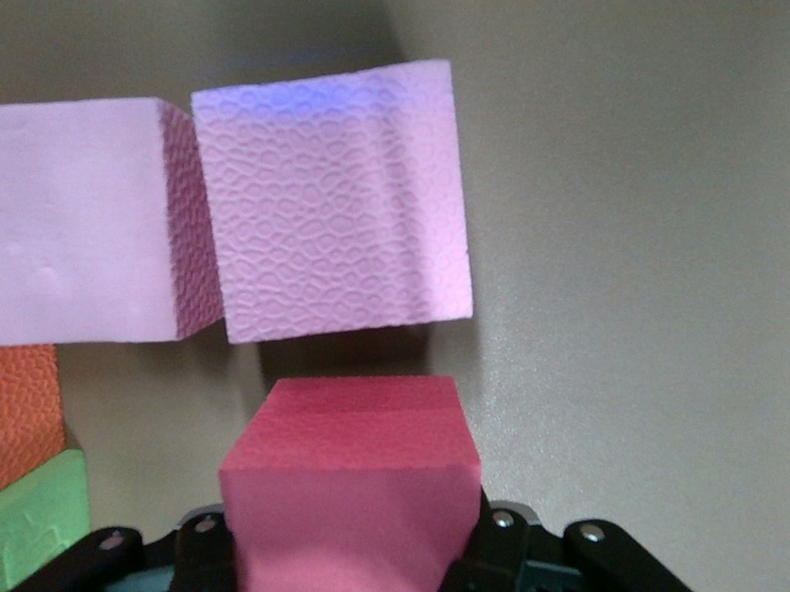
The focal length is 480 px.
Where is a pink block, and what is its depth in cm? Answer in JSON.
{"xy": [349, 480], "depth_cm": 9.9}
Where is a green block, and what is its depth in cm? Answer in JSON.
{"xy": [45, 514], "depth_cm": 17.3}
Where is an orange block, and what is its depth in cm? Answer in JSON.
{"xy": [31, 407], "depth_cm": 17.0}
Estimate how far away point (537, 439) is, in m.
0.19
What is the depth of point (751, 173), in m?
0.17
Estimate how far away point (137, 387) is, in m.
0.18
